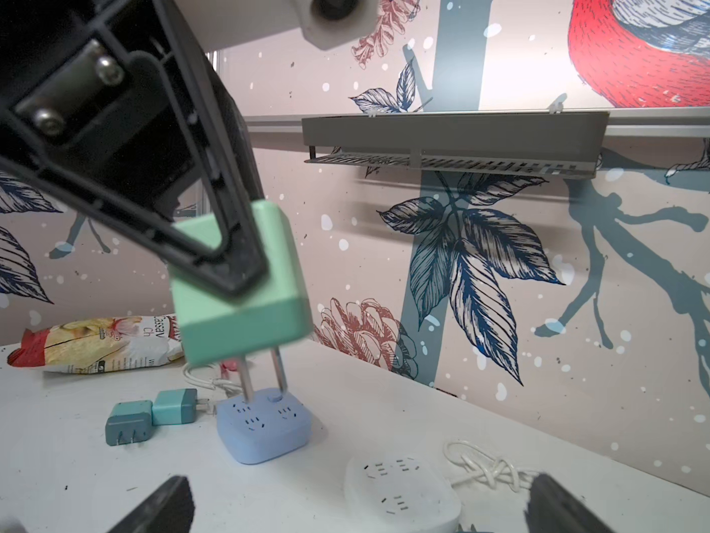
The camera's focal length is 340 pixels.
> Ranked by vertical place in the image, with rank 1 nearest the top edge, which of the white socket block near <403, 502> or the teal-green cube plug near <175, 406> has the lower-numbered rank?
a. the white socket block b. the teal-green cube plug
b.
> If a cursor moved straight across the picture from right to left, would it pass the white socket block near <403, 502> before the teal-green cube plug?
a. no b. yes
b.
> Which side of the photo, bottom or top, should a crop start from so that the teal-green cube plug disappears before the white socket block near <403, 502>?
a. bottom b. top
b.
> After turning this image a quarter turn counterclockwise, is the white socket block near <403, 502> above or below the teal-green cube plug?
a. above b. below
a.
